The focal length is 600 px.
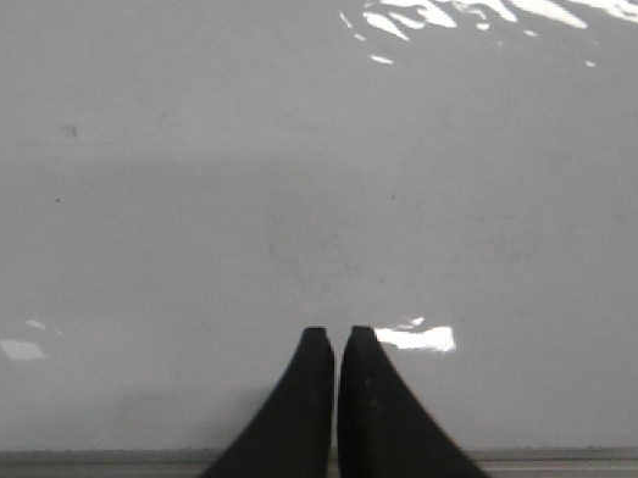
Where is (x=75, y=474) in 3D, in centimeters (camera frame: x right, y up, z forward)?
(-5.7, -5.5, 14.9)

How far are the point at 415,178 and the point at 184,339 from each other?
2.78 inches

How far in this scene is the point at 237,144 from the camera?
155 mm

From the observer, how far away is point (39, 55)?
0.519 ft

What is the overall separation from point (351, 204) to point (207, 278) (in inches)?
1.62

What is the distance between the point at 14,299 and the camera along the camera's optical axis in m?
0.16

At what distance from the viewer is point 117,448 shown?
0.497 ft

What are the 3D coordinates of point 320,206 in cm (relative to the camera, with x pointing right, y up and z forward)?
(0.0, 0.8, 15.4)

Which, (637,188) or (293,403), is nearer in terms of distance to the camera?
(293,403)

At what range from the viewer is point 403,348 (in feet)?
0.50

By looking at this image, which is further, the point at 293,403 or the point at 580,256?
the point at 580,256

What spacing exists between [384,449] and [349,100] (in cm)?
10.0

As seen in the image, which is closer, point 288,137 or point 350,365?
point 350,365

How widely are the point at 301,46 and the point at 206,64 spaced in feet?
0.08

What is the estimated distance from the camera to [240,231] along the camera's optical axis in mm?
155

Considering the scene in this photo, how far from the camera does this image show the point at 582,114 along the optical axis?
0.15 metres

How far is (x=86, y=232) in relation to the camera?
15.6cm

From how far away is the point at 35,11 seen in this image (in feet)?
0.52

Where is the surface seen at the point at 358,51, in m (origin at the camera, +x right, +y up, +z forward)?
(0.010, 0.049, 0.155)
